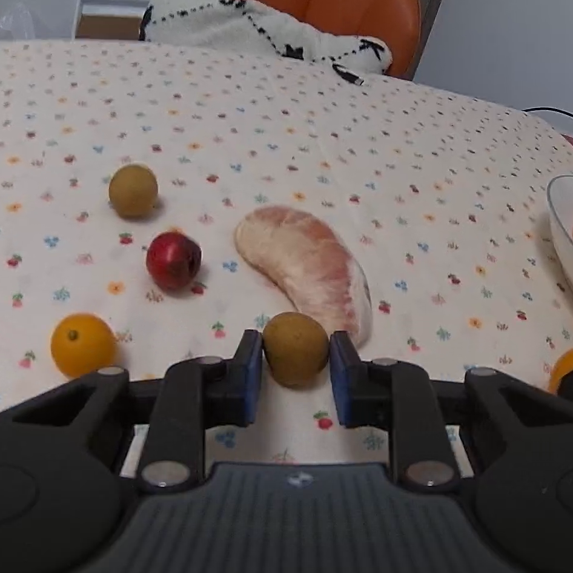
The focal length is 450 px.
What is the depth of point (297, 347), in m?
0.152
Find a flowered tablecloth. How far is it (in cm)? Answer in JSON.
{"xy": [364, 146], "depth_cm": 34.5}
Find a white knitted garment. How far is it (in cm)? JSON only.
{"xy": [243, 25], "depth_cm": 73.8}
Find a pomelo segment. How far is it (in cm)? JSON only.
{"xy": [309, 273], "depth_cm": 19.7}
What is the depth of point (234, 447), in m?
0.142
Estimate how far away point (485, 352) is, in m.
0.204
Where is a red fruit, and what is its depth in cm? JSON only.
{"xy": [174, 261], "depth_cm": 17.9}
